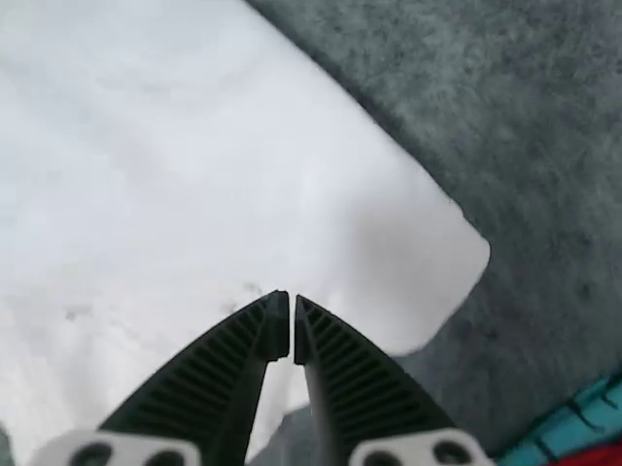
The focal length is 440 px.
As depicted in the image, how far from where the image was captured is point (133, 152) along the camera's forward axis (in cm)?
17.1

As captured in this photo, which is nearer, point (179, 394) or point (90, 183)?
point (179, 394)

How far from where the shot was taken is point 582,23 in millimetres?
182

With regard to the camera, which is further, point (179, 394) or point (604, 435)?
point (604, 435)

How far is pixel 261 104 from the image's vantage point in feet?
0.568

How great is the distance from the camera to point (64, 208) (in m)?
0.172

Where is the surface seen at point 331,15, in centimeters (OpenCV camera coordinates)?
(0.4, -8.4, 17.0)

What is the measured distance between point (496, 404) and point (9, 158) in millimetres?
238

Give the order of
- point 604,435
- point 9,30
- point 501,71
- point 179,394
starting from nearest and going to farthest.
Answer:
point 179,394 → point 9,30 → point 501,71 → point 604,435

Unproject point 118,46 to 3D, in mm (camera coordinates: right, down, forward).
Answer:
(-75, -69, 162)

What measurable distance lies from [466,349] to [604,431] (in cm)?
7.5

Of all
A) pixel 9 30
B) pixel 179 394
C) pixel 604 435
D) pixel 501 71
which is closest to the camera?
pixel 179 394

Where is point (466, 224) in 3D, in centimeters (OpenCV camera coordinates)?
(6.5, -0.4, 19.5)

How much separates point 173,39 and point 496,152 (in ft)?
0.454

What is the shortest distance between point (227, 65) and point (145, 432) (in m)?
0.135

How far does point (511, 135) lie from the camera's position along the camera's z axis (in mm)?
189

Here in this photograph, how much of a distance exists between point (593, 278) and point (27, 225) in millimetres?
247

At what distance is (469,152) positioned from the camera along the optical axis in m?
0.188

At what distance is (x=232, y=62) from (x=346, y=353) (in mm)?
120

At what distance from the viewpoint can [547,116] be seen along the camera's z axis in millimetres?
189

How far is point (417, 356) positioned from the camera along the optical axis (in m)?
0.205

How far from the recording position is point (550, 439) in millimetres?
209

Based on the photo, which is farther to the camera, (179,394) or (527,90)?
(527,90)
